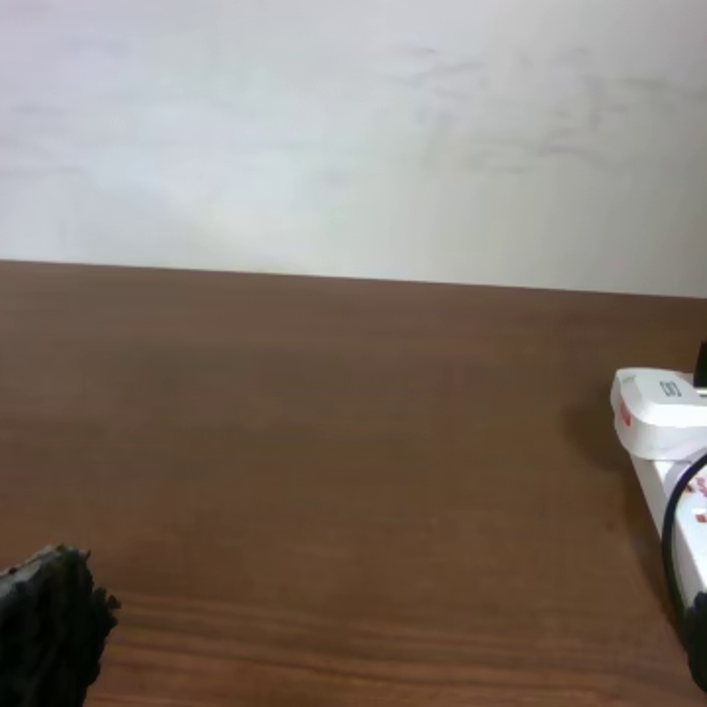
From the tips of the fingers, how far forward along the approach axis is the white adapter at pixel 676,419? Approx. 227 mm
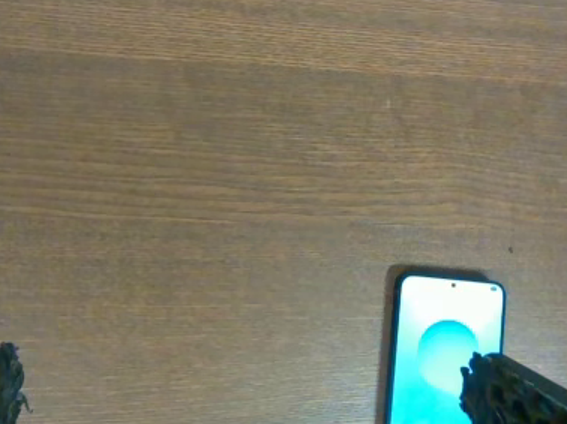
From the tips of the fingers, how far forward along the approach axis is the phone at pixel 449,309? Approx. 188 mm
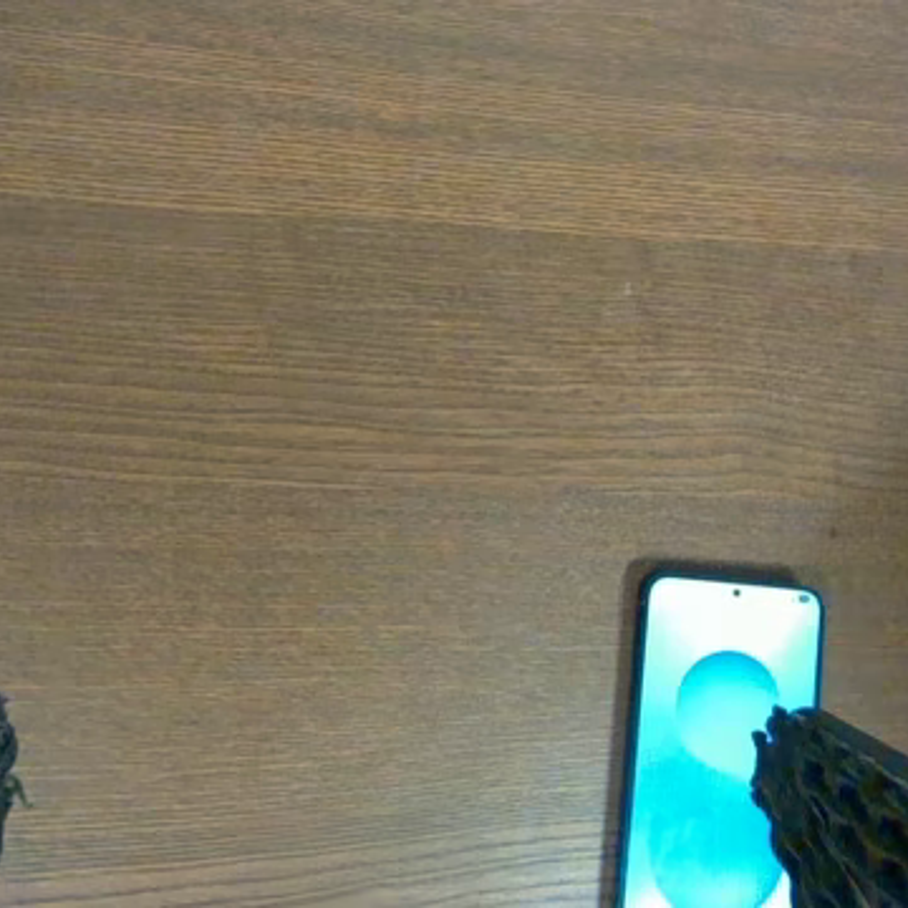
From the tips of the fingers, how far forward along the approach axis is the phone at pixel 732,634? Approx. 189 mm
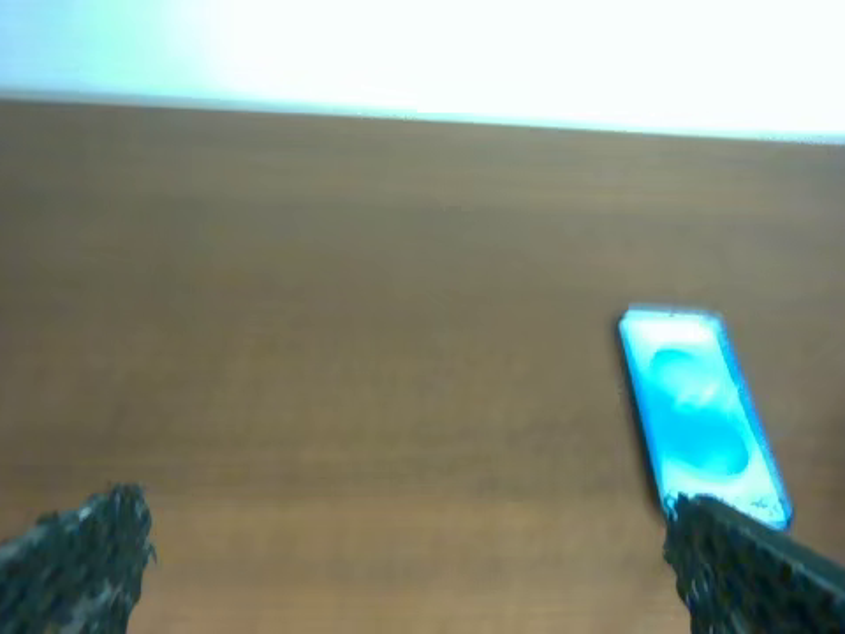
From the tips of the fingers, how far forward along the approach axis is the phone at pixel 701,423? Approx. 229 mm
